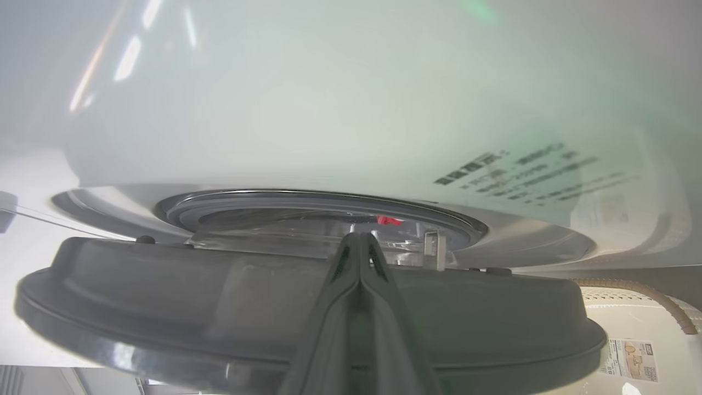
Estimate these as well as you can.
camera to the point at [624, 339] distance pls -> 380 mm
